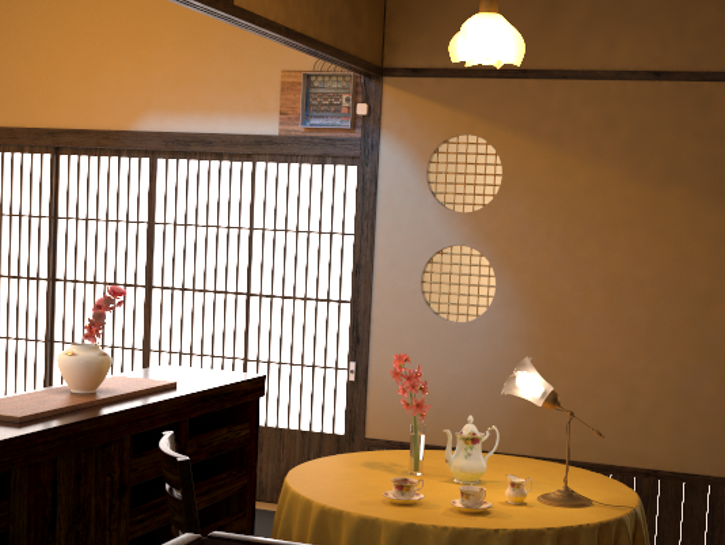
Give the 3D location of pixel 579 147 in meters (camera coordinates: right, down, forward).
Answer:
(1.14, -0.65, 6.29)

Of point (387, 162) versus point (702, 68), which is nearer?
point (702, 68)

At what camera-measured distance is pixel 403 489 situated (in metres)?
4.07

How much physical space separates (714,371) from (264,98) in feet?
9.53

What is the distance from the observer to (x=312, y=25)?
18.7ft

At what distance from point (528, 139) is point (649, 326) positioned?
1174 mm

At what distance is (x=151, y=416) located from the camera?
14.0 ft

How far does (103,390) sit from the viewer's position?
14.3ft

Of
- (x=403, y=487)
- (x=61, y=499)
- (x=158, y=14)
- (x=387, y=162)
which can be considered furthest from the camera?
(x=158, y=14)

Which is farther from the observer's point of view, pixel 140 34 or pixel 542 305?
pixel 140 34

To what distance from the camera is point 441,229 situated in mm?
6551

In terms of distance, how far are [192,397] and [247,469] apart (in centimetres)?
68

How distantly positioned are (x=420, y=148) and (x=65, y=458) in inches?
129

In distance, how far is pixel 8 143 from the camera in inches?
294

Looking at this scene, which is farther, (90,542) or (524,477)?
(524,477)

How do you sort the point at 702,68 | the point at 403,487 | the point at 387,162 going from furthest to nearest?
the point at 387,162
the point at 702,68
the point at 403,487

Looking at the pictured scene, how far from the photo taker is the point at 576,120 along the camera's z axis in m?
6.29

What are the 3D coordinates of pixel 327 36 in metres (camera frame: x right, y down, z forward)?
(-0.17, -1.14, 5.89)

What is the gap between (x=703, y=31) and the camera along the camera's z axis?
6.06 m

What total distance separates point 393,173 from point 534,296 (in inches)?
40.9

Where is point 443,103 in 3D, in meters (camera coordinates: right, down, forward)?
(0.44, -0.91, 6.53)

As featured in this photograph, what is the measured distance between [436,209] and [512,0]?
118 cm

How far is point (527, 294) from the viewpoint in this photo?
21.0 feet
